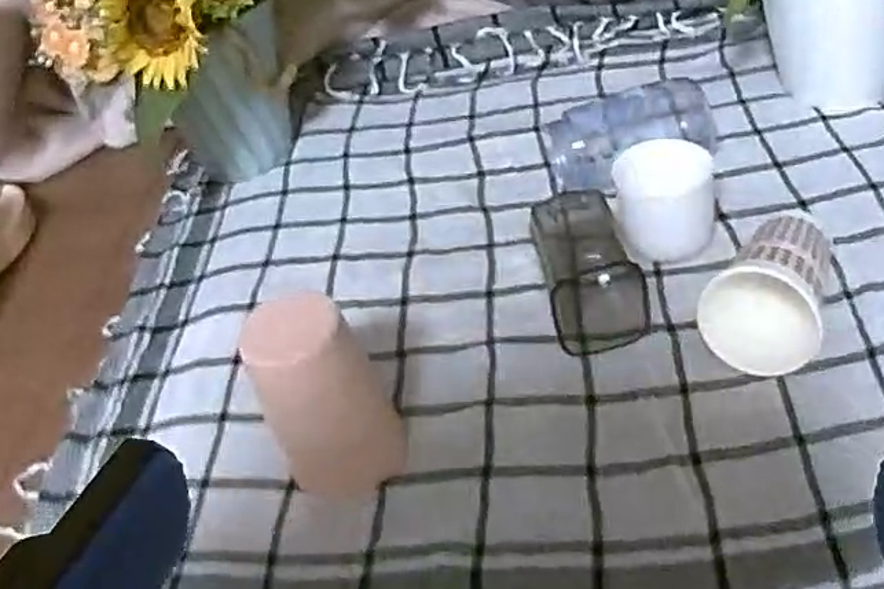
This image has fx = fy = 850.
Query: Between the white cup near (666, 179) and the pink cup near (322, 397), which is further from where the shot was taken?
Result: The white cup.
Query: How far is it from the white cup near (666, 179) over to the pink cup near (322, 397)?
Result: 26.5 centimetres.
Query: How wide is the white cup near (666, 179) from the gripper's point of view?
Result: 6.8 centimetres.
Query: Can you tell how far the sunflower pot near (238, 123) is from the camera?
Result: 73.9 centimetres.
